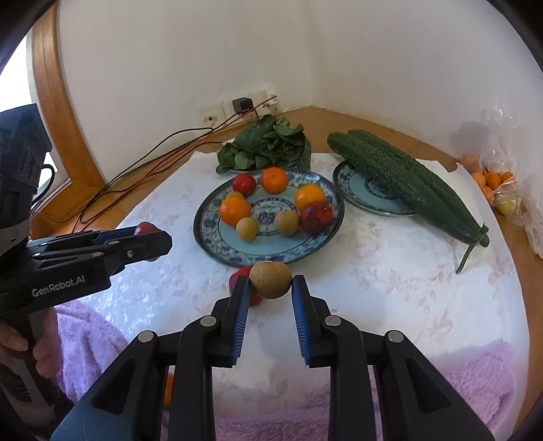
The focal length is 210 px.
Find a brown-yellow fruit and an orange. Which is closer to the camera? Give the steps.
Brown-yellow fruit: at (270, 279), depth ≈ 11.3 cm
Orange: at (274, 179), depth ≈ 26.0 cm
Comparison: 11.3 < 26.0
Closer to the camera: brown-yellow fruit
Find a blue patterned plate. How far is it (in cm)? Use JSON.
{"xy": [359, 189], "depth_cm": 26.1}
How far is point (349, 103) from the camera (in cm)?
52.9
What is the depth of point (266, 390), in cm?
11.8
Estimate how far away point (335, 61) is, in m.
0.466
